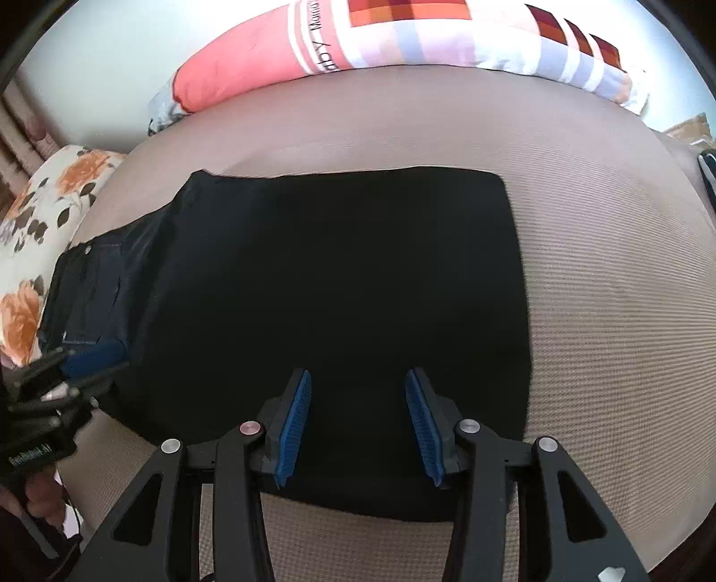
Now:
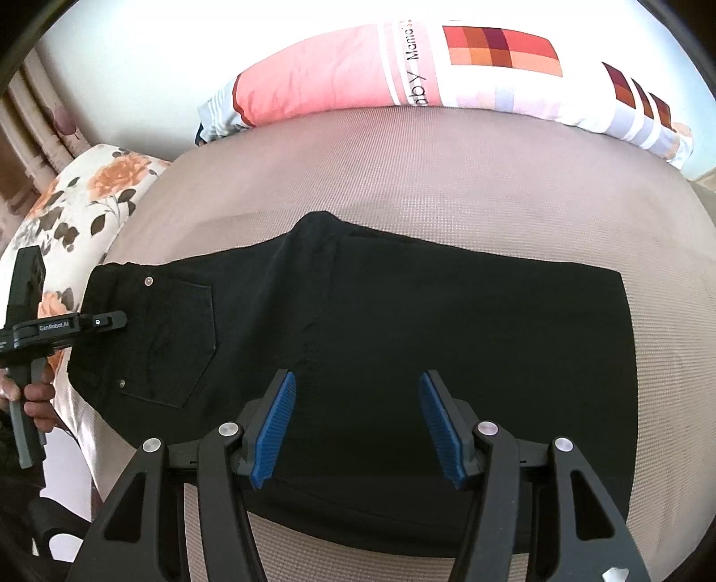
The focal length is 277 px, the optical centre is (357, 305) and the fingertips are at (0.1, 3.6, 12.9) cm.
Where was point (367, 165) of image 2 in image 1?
[262, 128]
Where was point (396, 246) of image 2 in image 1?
[244, 185]
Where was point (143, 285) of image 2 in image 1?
[84, 255]
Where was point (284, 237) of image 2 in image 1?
[174, 198]
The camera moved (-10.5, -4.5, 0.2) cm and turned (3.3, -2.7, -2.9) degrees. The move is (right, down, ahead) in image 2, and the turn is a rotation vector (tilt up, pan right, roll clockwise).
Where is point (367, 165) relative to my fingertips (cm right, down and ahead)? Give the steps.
In image 1: (262, 128)
Lens distortion: too large to triangulate
Estimated depth ~ 29.1 cm
Right of the camera ~ 1.2 cm
Down from the camera ~ -16.1 cm
Offset = (right, down, depth) - fingertips = (1.2, -16.1, 29.1) - (0.1, 3.6, 12.9) = (1.1, -19.7, 16.2) cm
Between the fingers? no
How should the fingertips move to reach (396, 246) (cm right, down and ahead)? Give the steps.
In image 1: (244, 185)
Lens distortion: too large to triangulate
Estimated depth ~ 20.9 cm
Right of the camera ~ 3.0 cm
Down from the camera ~ -4.6 cm
Offset = (right, down, depth) - fingertips = (3.0, -4.6, 20.9) - (0.1, 3.6, 12.9) = (2.9, -8.2, 8.0) cm
Between the fingers? no
